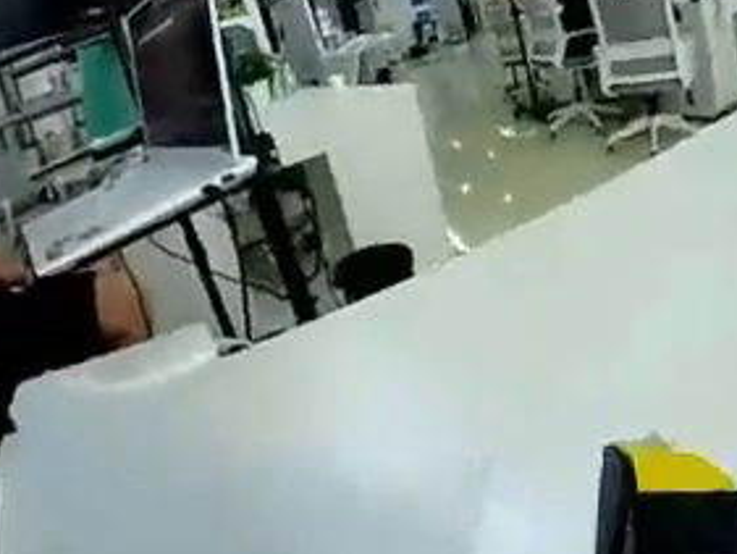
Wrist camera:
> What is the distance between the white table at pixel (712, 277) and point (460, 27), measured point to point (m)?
4.836
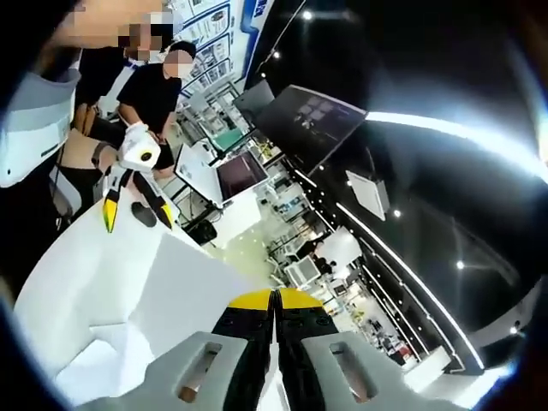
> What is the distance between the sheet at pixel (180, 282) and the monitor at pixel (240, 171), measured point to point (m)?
0.578
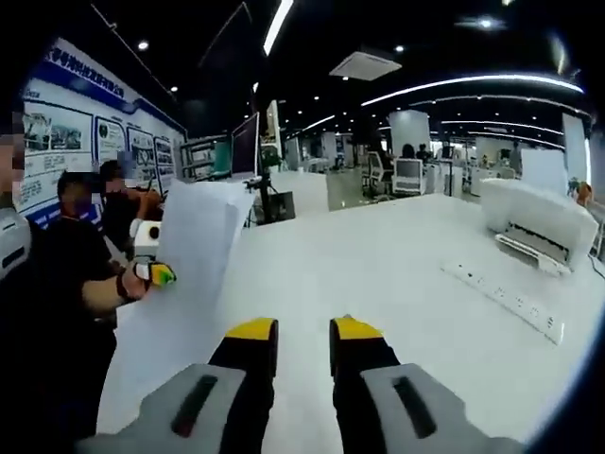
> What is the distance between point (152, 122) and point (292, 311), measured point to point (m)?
3.872
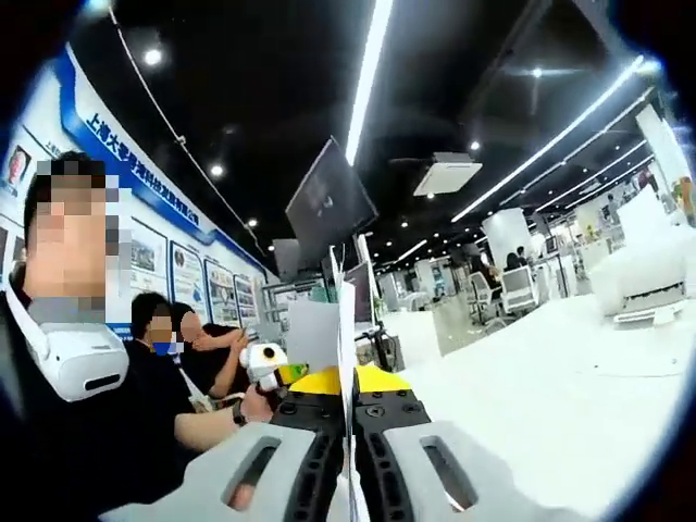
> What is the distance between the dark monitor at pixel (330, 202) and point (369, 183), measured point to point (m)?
2.834
